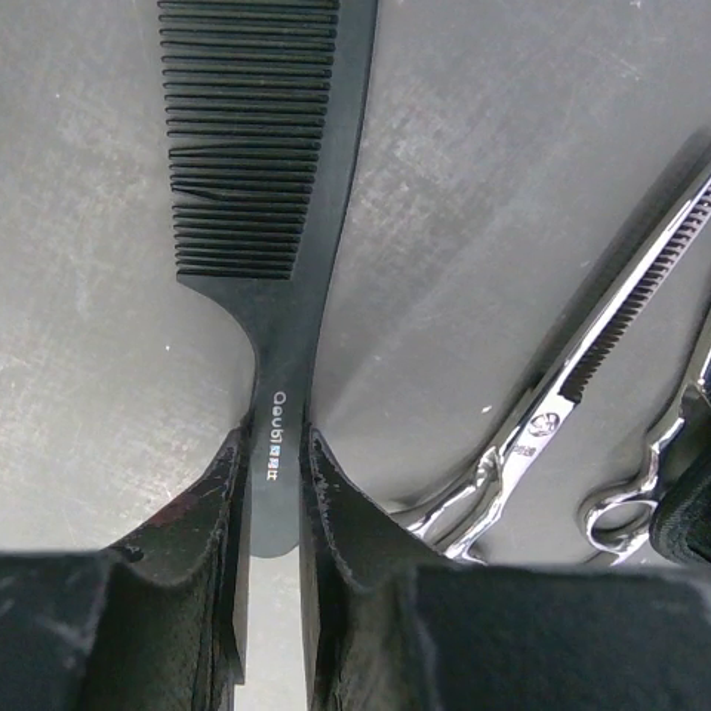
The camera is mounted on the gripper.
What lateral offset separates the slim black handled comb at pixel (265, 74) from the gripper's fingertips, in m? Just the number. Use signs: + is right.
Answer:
-0.001
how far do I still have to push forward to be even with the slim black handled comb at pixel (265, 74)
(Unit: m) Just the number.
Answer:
0.024
